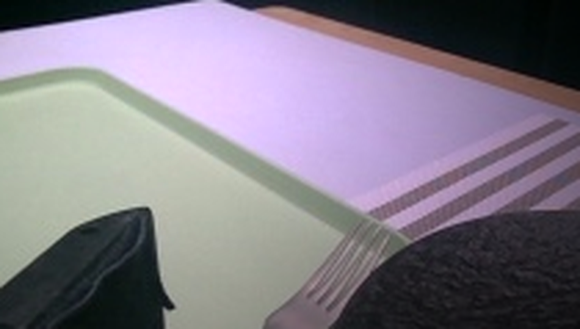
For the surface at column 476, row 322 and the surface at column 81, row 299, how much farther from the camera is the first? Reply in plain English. Just about 14 cm.
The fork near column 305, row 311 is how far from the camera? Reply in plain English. Around 24 cm.
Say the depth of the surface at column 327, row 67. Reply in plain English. It's about 53 cm away.
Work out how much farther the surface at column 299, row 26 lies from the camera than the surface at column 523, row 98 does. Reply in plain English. Estimated 20 cm.
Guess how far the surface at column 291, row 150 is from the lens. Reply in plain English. About 38 cm from the camera.
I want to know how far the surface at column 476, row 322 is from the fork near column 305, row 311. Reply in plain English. It's about 7 cm.
